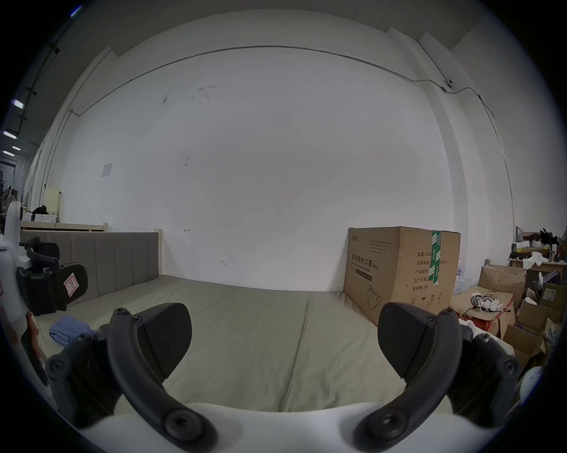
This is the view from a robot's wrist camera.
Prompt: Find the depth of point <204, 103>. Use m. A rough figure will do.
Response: 1.2 meters

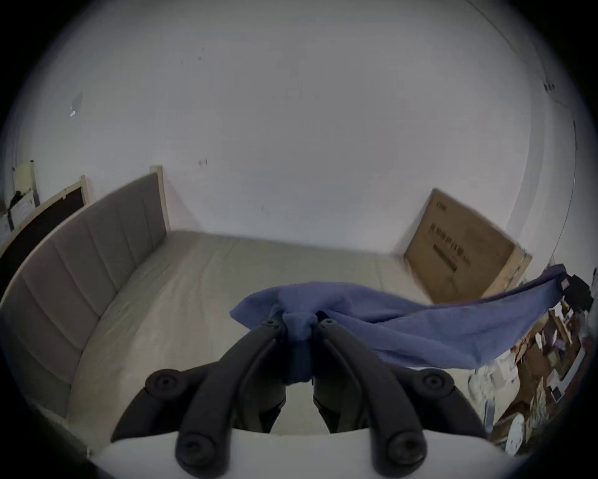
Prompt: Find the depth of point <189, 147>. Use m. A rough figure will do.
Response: 0.7 meters

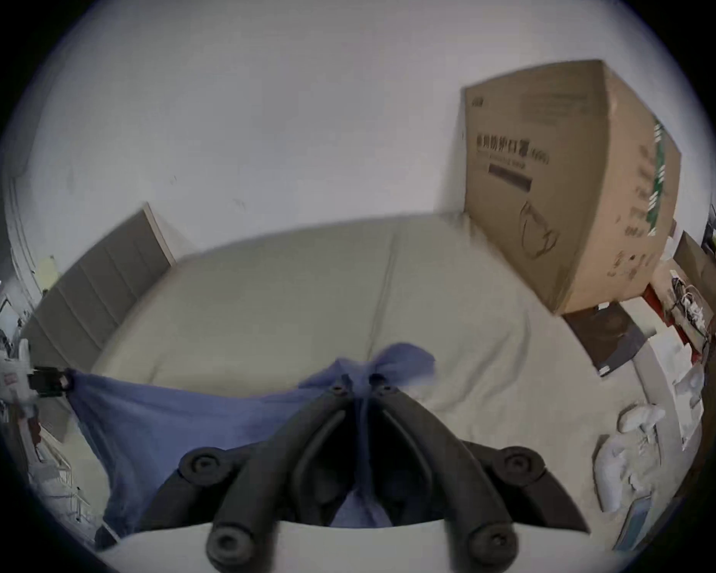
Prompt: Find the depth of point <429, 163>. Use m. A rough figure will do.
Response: 0.7 meters

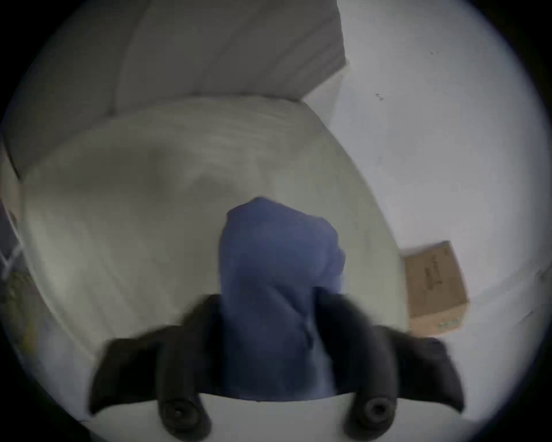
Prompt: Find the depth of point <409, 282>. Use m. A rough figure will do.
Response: 1.0 meters

